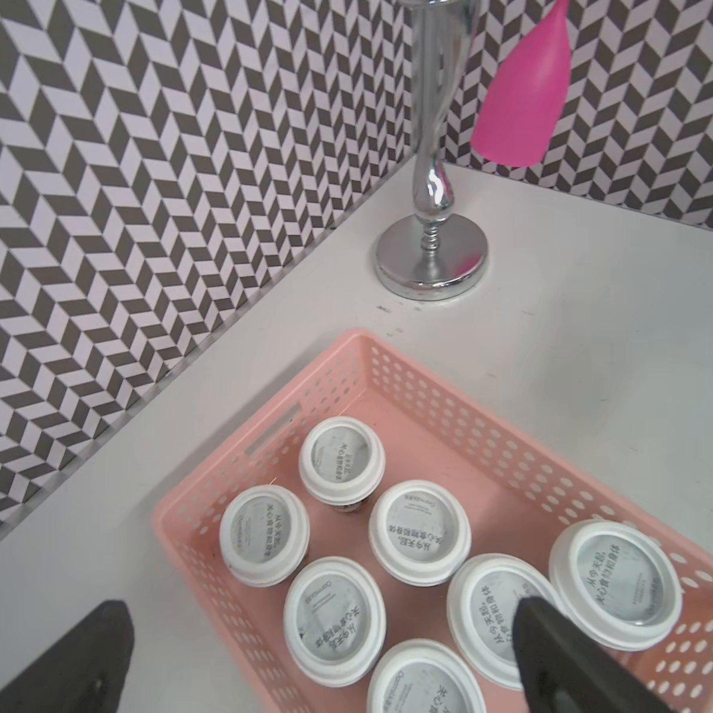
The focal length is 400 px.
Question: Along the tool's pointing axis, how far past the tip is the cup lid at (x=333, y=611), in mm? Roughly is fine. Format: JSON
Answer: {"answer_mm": 118}

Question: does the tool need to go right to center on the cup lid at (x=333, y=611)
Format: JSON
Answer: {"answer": true}

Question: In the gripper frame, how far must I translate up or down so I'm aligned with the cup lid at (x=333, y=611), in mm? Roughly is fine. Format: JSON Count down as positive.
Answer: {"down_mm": 172}

